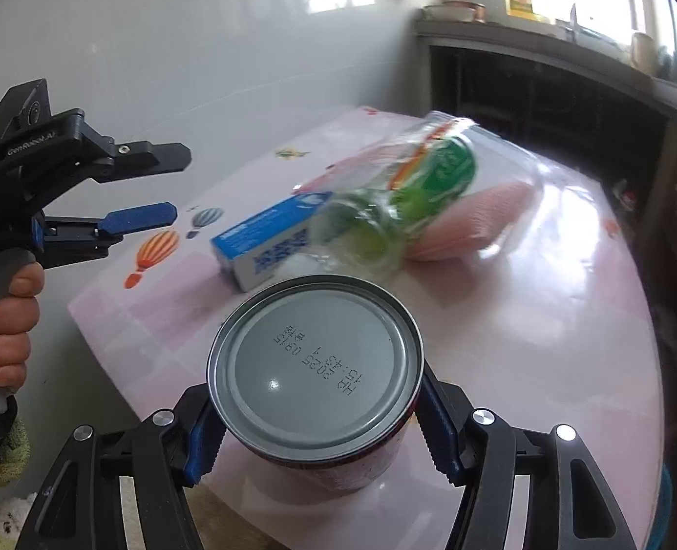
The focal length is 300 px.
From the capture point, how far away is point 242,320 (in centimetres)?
10.6

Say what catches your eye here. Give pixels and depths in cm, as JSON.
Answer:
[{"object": "pink table", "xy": [538, 333], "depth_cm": 22.4}, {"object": "red can", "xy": [313, 370], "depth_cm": 9.1}, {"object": "pink packet", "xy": [470, 221], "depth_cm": 22.0}, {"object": "green label", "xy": [409, 189], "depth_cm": 22.5}, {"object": "white wall", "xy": [171, 61], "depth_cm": 31.2}]

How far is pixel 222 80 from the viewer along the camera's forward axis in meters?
0.401

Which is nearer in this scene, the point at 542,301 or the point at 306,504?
the point at 306,504

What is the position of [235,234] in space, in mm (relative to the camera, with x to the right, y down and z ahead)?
(-95, -38, 265)

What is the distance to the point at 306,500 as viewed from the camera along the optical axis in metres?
0.150

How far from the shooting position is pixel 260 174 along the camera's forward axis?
0.509 m

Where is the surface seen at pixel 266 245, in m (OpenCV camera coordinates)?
(-0.064, -0.027, 0.262)

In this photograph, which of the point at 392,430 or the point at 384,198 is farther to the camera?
the point at 384,198

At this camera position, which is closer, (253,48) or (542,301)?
(542,301)

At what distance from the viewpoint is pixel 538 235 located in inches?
12.87

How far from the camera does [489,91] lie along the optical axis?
1.141m

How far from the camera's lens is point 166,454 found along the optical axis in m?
0.058

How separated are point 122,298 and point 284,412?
346 millimetres

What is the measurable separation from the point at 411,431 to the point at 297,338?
0.438ft

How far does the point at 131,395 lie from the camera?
211 millimetres

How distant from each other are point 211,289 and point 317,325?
243 mm

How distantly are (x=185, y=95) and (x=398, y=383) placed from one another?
48.9 cm
